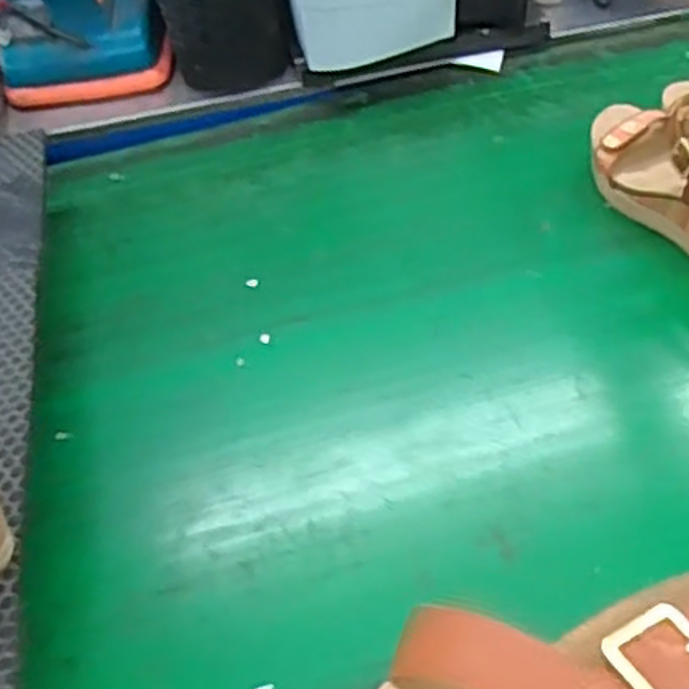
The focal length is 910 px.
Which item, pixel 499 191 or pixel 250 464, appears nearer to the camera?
pixel 250 464

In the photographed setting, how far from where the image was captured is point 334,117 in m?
1.057

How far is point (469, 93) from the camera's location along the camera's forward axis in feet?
3.447

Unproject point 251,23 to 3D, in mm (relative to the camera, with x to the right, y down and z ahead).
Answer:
(-106, -373, 1072)

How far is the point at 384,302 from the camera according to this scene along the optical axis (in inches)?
33.80

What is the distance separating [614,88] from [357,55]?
299 millimetres

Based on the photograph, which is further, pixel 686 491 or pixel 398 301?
pixel 398 301

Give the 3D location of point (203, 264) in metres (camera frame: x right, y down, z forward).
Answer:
(-0.139, -0.080, 0.929)

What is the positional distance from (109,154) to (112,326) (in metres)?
0.274

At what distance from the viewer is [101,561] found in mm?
725

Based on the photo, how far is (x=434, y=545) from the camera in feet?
2.161

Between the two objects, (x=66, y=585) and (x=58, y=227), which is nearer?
(x=66, y=585)

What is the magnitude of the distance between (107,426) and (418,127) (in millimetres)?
479

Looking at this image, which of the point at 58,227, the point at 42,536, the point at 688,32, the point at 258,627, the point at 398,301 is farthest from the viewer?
the point at 688,32

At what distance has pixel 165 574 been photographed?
70.6 centimetres

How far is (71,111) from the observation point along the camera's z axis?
1.103m

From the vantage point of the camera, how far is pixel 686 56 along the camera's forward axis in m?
1.055

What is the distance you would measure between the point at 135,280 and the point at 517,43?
528mm

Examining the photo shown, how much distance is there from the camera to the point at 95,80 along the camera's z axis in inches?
43.86

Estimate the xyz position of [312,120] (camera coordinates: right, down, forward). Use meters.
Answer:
(-0.036, -0.259, 1.062)

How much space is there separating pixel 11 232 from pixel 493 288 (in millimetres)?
441

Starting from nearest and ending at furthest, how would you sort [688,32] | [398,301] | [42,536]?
[42,536] → [398,301] → [688,32]

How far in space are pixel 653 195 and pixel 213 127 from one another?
20.45 inches
